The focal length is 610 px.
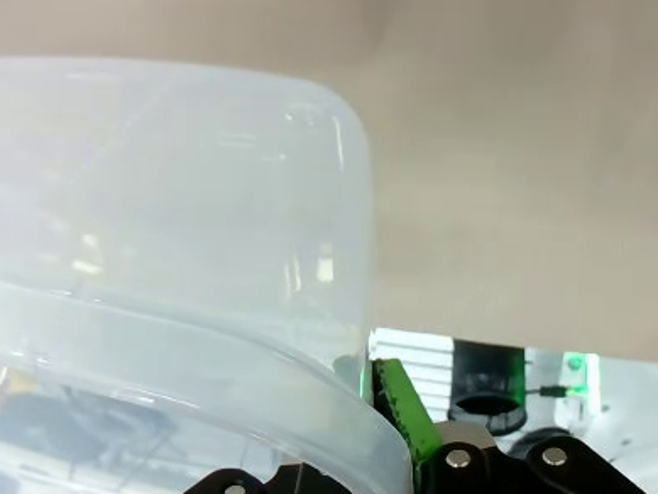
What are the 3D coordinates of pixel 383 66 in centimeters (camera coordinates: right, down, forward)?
(2.6, -8.8, 29.3)

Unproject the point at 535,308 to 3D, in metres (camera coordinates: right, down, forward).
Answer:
(0.135, 0.041, 0.388)

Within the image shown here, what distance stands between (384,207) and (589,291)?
0.14m

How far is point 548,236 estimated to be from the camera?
34.4 centimetres

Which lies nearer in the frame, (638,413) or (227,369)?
(227,369)

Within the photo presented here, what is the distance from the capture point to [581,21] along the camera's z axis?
0.25m

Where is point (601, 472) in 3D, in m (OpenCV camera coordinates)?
(0.050, 0.042, 0.100)

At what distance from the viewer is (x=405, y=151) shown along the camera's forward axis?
1.065ft

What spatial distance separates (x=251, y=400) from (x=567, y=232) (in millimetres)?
284

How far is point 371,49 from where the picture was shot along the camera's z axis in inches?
11.30

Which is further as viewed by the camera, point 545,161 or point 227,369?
point 545,161

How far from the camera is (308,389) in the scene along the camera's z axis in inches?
4.15

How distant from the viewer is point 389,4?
0.883ft

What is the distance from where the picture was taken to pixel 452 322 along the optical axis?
41.2 cm

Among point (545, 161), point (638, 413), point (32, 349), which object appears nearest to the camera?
point (32, 349)

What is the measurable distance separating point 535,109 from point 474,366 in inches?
14.29

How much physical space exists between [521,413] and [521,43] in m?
0.42

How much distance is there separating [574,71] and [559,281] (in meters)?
0.14

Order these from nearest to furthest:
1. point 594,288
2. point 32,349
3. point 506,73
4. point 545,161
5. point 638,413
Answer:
point 32,349, point 506,73, point 545,161, point 594,288, point 638,413

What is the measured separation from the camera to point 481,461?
0.11 metres

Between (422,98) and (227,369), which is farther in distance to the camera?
(422,98)

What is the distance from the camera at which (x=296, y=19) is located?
0.930ft

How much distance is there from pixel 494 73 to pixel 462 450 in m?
0.22
